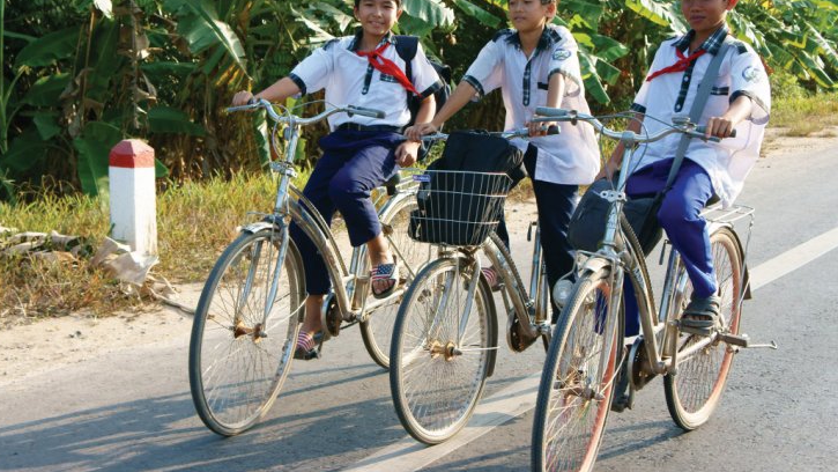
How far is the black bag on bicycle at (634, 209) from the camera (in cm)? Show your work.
Edge pixels: (568, 229), (662, 229)
True size ≈ 31.9 cm
Size in pixels = 662 - 568 = 94 px
Focal length ≈ 1080 px
Distance from the camera = focal length · true size / size in pixels = 1080 · 31.9 / 94 = 366.5 cm
